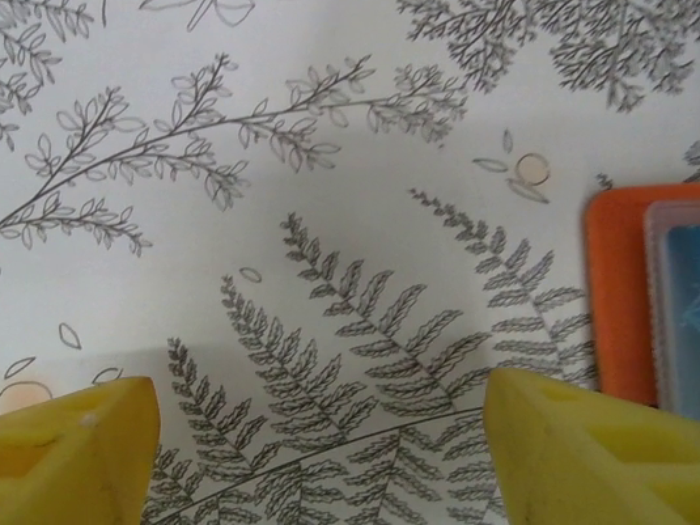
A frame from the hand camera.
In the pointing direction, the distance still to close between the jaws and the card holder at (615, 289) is 2.3 centimetres.
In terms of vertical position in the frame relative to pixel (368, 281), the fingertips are further down.
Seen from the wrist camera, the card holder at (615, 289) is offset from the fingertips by 6.5 centimetres right.
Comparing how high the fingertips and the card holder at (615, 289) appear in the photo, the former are lower.
